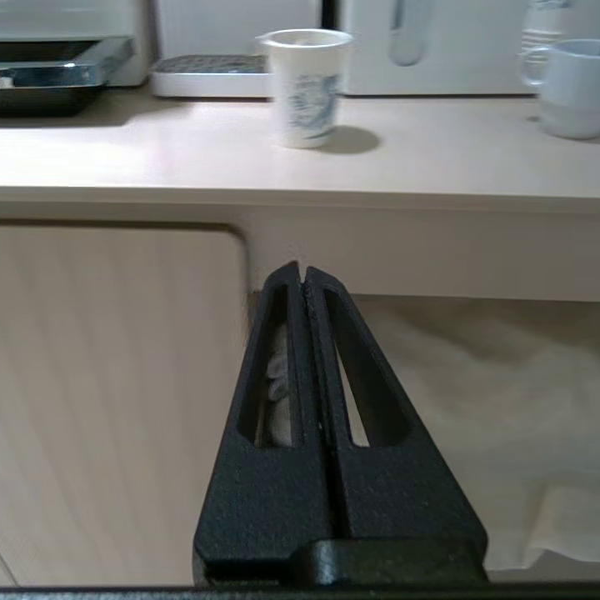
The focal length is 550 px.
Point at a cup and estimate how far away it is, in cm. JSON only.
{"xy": [593, 65], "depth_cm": 47.2}
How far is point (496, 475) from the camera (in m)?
0.75
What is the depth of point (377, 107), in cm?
60.0
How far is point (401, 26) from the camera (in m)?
0.58
